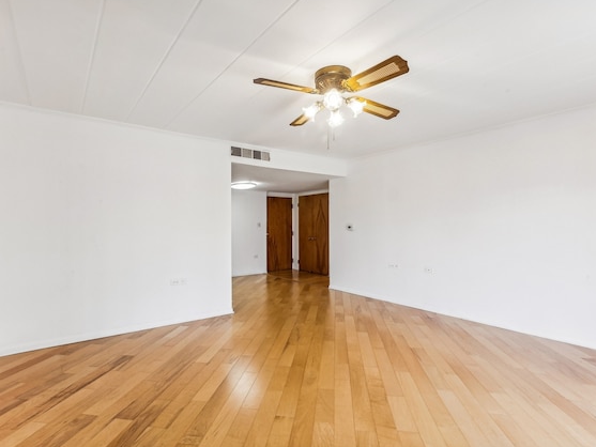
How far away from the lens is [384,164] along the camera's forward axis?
5053 mm

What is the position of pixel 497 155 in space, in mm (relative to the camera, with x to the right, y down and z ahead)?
(2489, -852, 3799)

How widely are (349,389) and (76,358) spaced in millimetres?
2525

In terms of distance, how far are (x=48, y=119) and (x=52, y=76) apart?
0.96 m

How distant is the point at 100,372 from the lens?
2.52m

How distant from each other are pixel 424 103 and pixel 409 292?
2881 mm

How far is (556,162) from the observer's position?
3380 mm

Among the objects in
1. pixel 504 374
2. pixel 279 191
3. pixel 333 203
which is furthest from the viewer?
pixel 279 191

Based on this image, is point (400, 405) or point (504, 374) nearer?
point (400, 405)

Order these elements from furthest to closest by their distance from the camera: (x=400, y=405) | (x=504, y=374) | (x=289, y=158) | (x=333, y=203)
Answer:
(x=333, y=203) → (x=289, y=158) → (x=504, y=374) → (x=400, y=405)

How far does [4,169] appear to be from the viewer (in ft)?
9.36

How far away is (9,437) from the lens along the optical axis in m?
1.73

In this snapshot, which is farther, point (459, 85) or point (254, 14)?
point (459, 85)

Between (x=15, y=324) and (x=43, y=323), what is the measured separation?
214mm

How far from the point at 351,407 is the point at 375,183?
151 inches

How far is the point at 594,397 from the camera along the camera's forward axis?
7.34ft

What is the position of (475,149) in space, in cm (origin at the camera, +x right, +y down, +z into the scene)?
(233, -98, 398)

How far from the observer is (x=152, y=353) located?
2919mm

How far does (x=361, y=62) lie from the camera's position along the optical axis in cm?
218

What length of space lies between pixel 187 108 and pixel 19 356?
2.90 m

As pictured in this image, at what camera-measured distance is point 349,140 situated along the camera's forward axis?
430cm

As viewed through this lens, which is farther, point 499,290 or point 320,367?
point 499,290

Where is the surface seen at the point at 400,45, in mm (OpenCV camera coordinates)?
(680, -1181, 1994)
